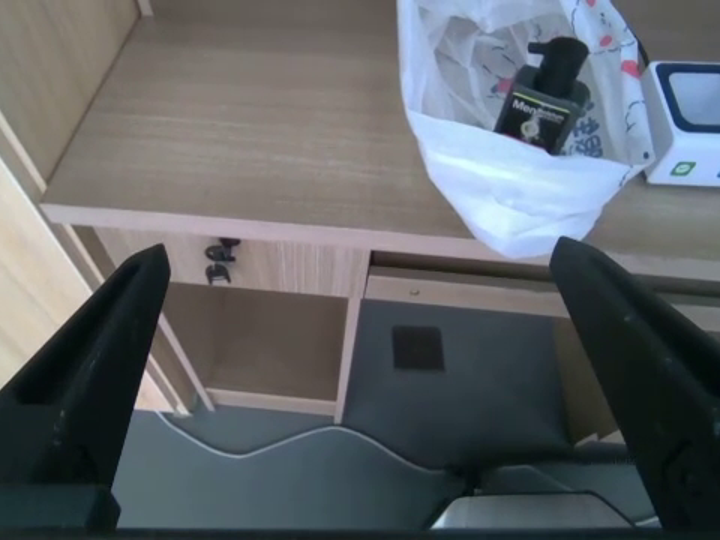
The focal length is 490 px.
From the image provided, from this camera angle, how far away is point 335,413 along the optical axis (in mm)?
1040

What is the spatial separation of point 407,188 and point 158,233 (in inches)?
10.08

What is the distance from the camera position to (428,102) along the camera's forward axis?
0.464 metres

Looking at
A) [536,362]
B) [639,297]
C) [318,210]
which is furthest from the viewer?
[536,362]

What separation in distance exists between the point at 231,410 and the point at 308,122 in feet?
2.455

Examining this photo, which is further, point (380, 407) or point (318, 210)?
point (380, 407)

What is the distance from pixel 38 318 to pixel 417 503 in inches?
30.83

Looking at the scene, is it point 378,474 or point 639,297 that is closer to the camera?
point 639,297

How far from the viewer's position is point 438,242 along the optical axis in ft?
1.547

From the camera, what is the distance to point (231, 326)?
40.57 inches

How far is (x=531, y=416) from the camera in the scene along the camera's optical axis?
112.8 cm

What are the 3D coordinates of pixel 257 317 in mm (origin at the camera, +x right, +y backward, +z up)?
(-224, -1050, -103)

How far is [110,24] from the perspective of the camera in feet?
1.817

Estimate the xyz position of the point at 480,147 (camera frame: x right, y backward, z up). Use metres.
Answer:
(0.095, -0.405, 0.097)

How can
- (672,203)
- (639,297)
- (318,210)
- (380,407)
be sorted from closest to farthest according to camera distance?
(639,297)
(318,210)
(672,203)
(380,407)

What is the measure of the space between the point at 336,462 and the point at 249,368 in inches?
10.77

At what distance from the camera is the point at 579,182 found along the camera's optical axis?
41.8 centimetres

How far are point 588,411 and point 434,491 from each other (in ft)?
1.166

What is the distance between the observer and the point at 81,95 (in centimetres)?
50.7

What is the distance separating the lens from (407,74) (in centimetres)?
43.6

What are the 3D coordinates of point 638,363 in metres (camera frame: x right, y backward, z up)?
(0.053, -0.100, -0.018)

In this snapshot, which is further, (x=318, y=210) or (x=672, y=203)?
(x=672, y=203)

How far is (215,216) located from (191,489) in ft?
2.465
